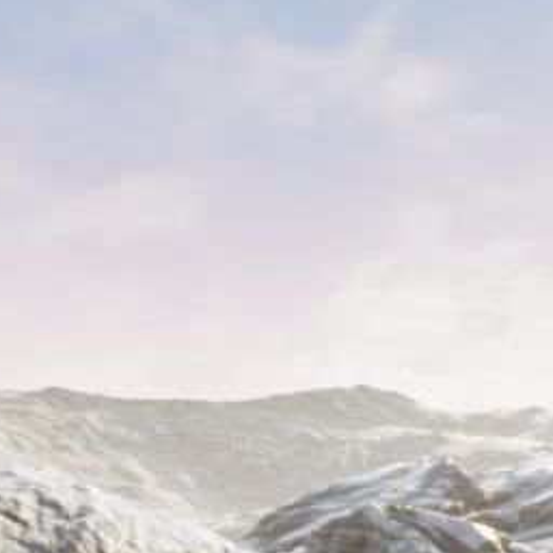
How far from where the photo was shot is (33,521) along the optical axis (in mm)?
21796

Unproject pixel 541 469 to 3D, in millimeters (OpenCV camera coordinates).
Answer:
(13574, 10434, 34307)

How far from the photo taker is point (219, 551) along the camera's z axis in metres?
28.0

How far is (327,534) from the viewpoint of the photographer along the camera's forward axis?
26308 millimetres

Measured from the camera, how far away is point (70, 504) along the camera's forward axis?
2406cm

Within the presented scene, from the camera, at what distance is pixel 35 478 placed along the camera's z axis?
86.9ft

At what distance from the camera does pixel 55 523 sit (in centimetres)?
2204

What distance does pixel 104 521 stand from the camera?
23.0 metres

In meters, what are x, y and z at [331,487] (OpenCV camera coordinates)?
(2.82, 11.30, 34.15)

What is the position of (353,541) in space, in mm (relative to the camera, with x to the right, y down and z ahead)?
(2840, 10152, 24396)

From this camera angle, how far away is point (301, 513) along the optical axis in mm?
33201

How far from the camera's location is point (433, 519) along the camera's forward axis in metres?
24.7
